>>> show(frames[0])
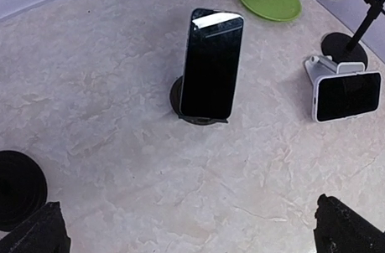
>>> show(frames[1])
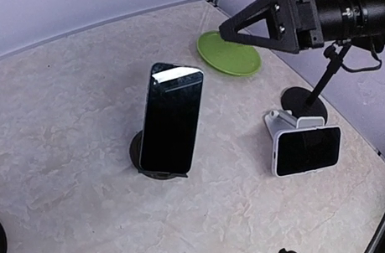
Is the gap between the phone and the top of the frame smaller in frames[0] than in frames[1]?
yes

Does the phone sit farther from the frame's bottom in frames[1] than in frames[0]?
no

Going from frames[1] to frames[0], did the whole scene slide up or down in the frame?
up

